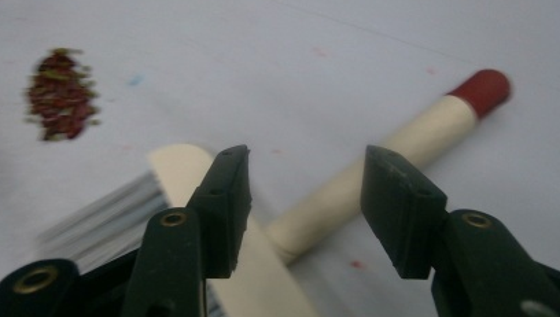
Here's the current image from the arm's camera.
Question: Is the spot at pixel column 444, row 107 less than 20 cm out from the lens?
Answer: yes

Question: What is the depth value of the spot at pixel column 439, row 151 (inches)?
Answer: 6.1 in

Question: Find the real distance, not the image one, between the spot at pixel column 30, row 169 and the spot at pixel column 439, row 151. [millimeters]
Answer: 258 mm

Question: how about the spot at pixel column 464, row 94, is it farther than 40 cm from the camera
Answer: no

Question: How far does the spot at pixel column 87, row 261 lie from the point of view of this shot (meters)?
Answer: 0.165 m

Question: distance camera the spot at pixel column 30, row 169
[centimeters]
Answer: 20.3 cm

